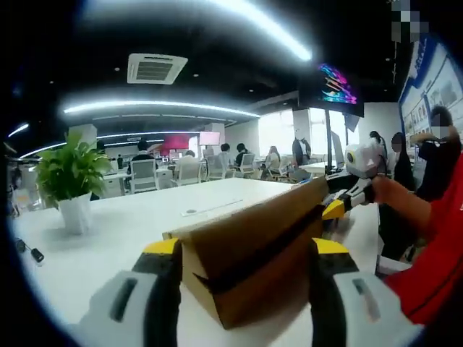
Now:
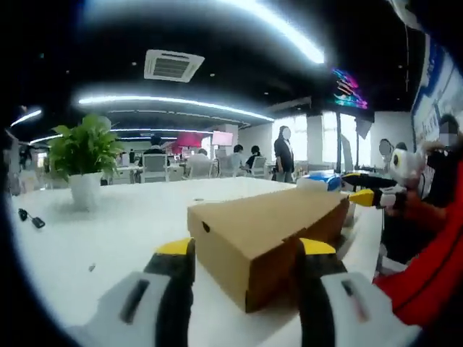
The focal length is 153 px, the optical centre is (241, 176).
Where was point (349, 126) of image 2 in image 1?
[338, 121]
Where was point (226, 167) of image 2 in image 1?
[214, 166]
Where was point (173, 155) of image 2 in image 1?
[162, 158]
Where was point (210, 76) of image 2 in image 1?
[193, 76]
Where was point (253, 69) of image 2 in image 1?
[237, 66]
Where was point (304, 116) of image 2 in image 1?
[290, 110]
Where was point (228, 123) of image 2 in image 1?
[214, 122]
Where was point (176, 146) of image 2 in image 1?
[164, 148]
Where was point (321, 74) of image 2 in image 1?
[307, 70]
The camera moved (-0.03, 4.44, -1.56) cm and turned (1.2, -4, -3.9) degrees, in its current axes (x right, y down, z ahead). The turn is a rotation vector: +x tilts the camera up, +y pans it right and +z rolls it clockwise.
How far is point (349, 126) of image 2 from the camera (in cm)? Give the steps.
Same point in image 1: (338, 121)
Lens distortion: too large to triangulate
Depth ~ 312.6 cm
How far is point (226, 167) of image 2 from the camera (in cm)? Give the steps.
Same point in image 1: (214, 166)
Lens distortion: small
Corrected for the turn = (214, 166) rotated by (-1.2, 4, 3.9) degrees = (226, 168)
Disparity in y = 168 - 167 = 1 px, too small to triangulate
Depth ~ 355.3 cm
